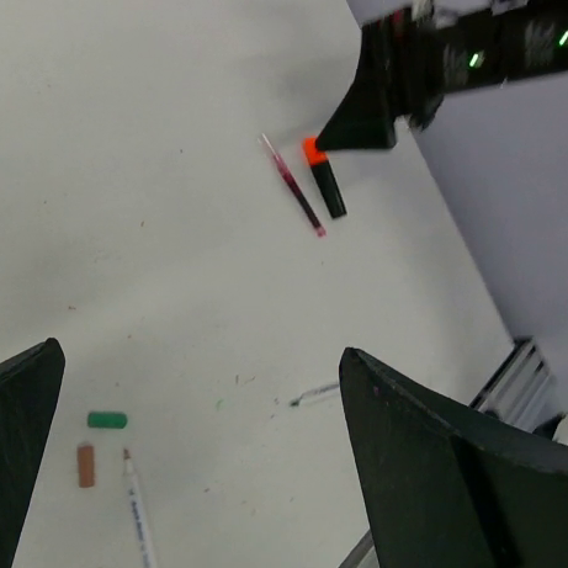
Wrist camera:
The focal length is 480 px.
| the green cap seen at (102, 419) horizontal side vs hand | Left. |
| required lateral move for the white pen seen at (136, 493) | Left. |
| gripper approach distance the green cap seen at (102, 419) | 9.3 centimetres. |
